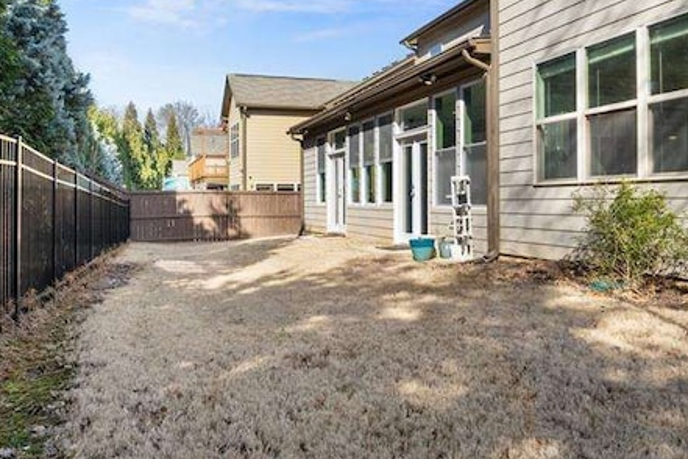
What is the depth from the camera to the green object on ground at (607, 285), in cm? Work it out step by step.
Edge pixels: (589, 285), (622, 287)
Actual span across the view ≈ 31.8 cm
Apparent span = √((622 − 589)² + (287 − 285)²) = 33 px
Focal length ≈ 580 px
Depth = focal length × actual span ÷ apparent span = 580 × 31.8 ÷ 33 = 558.9 cm
